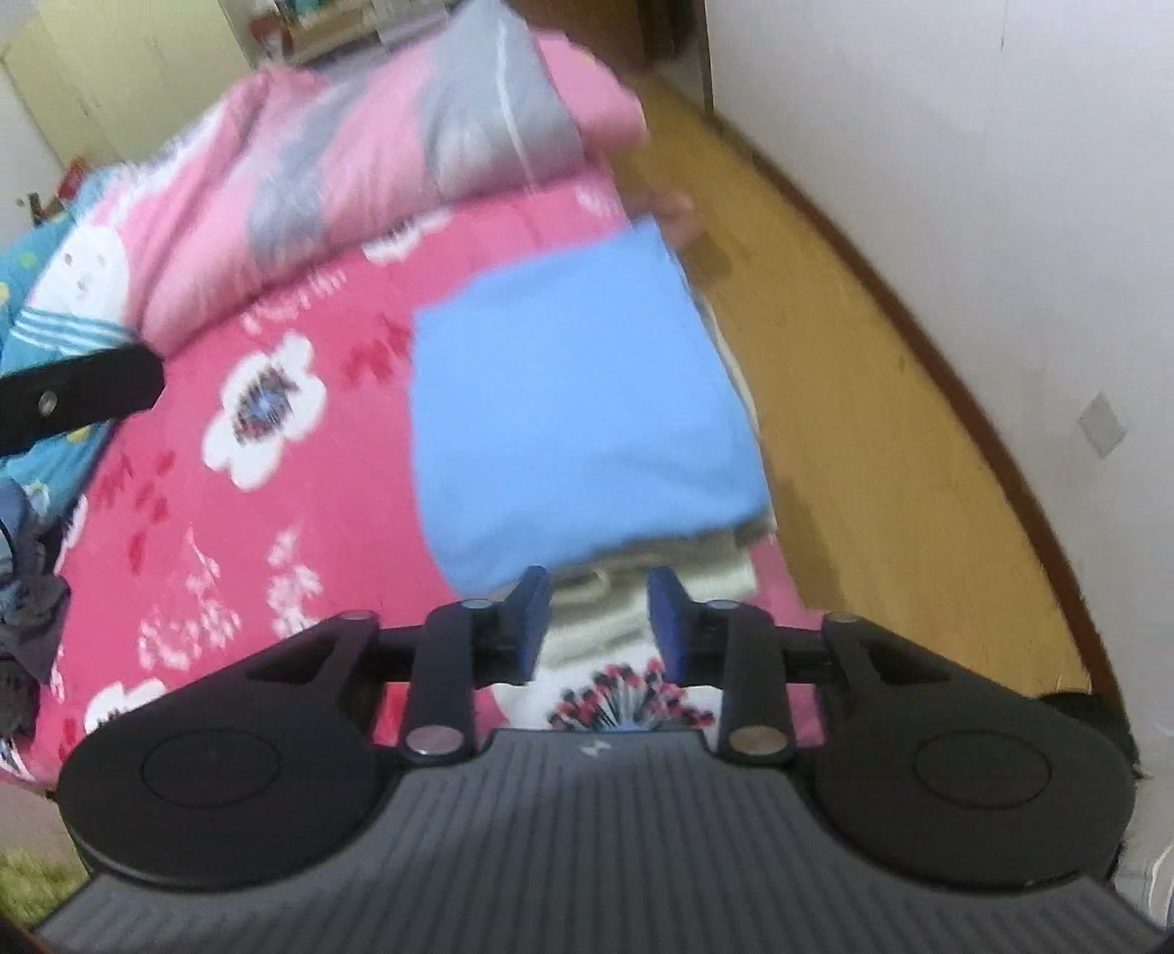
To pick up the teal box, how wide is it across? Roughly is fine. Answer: not in the image
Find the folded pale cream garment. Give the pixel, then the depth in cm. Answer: column 712, row 576, 39 cm
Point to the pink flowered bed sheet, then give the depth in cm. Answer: column 220, row 515, 56 cm
